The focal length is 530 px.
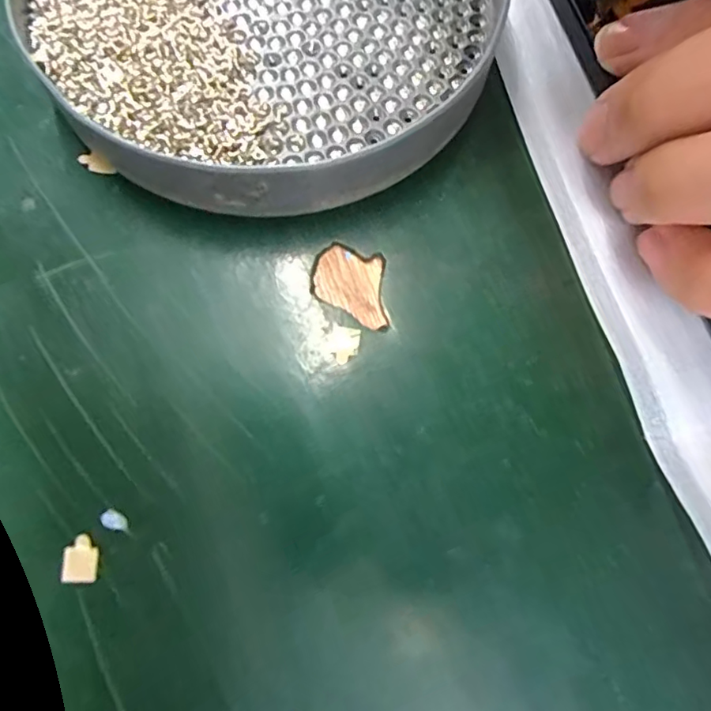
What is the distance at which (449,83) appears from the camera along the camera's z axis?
12.7 cm

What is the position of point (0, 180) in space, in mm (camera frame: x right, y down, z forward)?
(-84, -41, 125)

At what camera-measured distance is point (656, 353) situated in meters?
0.116

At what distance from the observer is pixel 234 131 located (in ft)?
0.394

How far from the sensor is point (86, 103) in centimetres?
11.8

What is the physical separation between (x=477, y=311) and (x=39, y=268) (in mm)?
100

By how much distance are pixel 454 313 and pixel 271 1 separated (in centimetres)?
9.2

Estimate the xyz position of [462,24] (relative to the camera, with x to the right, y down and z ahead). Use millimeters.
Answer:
(27, -83, 133)

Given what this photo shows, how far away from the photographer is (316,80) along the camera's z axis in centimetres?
12.6

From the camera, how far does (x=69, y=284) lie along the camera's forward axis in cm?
11.9

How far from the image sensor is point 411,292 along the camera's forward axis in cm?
12.1

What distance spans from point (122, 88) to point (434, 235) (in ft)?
0.258

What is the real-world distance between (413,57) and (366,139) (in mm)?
27

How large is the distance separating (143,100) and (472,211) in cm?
8.0

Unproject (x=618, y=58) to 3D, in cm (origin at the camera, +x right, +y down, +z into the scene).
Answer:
(6.2, -7.1, 12.5)

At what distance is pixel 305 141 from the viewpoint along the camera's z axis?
0.399ft

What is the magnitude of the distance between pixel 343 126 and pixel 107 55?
0.056 m

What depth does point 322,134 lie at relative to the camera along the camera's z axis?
12.2 cm
